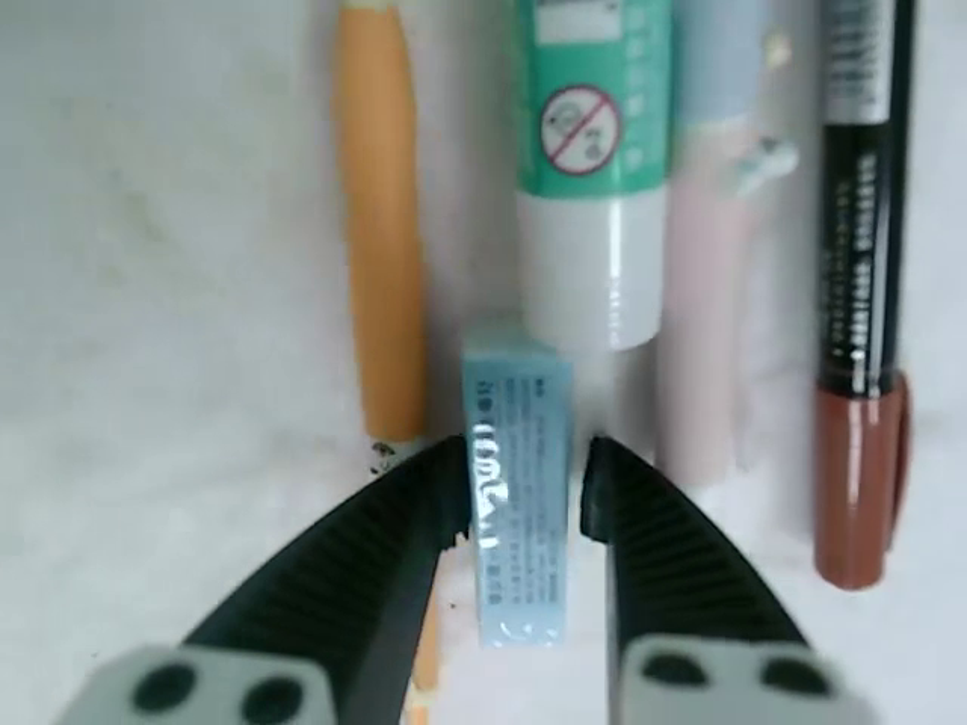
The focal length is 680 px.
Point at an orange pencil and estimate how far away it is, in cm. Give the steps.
Pixel: (380, 227)
Edge pixels: (348, 237), (418, 234)
Apparent size = √((418 − 348)² + (237 − 234)²) = 70 px
True size ≈ 1.3 cm
Distance from the camera = focal length × true size / apparent size = 680 × 1.3 / 70 = 12.6 cm
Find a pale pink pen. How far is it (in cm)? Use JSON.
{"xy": [703, 334], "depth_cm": 13.3}
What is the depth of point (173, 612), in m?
0.173
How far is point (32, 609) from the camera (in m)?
0.173
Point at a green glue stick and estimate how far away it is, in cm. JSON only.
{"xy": [593, 151], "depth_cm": 10.7}
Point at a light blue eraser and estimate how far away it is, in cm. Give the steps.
Pixel: (517, 580)
Edge pixels: (470, 488), (567, 482)
Apparent size = √((567 − 470)² + (488 − 482)²) = 97 px
True size ≈ 2.0 cm
Distance from the camera = focal length × true size / apparent size = 680 × 2.0 / 97 = 14.0 cm
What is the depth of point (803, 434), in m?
0.152
